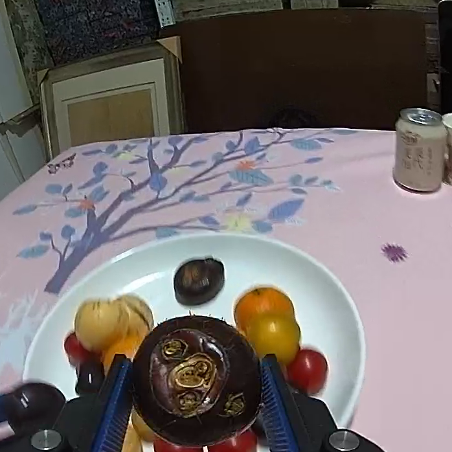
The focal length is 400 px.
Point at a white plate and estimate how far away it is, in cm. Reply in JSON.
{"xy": [325, 309], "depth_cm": 29.8}
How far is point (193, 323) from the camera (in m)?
0.12
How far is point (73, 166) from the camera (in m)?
0.68
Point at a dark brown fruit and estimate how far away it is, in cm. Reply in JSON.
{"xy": [195, 371], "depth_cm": 10.9}
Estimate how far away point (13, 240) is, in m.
0.51
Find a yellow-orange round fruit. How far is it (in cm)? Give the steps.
Position in the image: (260, 301)
Endpoints: (234, 316), (289, 298)
Apparent size = sqrt((289 - 234)^2 + (316 - 298)^2) = 58 px
True size ≈ 4.3 cm
Distance from the camera = focal length * true size / apparent size = 400 * 4.3 / 58 = 29.7 cm
